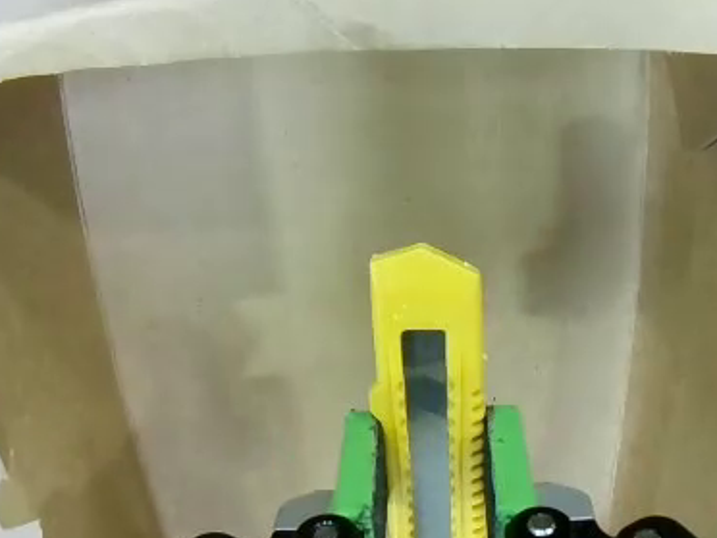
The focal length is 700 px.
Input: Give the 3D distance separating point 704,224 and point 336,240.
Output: Approx. 0.110 metres.
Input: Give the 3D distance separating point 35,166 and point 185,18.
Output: Approx. 0.095 metres.
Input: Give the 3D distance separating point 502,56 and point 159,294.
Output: Approx. 0.134 metres.
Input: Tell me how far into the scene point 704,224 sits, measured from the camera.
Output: Approx. 0.167 metres.
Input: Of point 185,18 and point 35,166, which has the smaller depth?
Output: Point 185,18.
